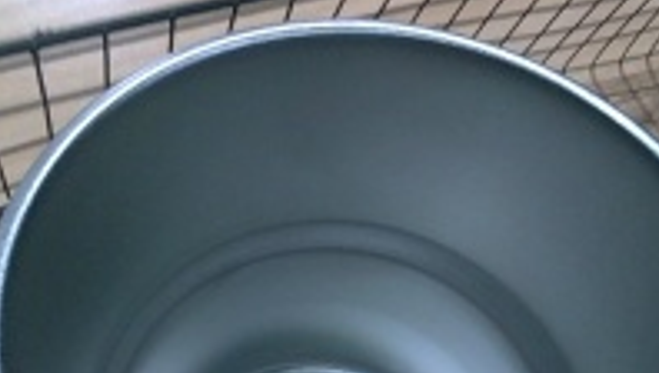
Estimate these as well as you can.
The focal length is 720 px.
What depth would a depth sensor at the camera report for the spot at column 604, row 91?
A) 10.4 inches
B) 6.1 inches
Answer: A
In this picture, how far from the camera is the spot at column 620, row 88?
A) 1.3 inches
B) 5.2 inches
C) 10.5 inches
D) 2.6 inches
Answer: C
For this image, determine the depth of the spot at column 68, row 14.
A) 4.3 inches
B) 6.4 inches
C) 14.2 inches
D) 9.5 inches
Answer: D
how far is it the spot at column 617, row 88 to the spot at column 604, row 91
Answer: 0.2 inches
Judging from the image, how far is the spot at column 620, row 88 from the spot at column 68, row 21?
A) 13.3 inches
B) 2.5 inches
C) 4.4 inches
D) 7.7 inches
Answer: D
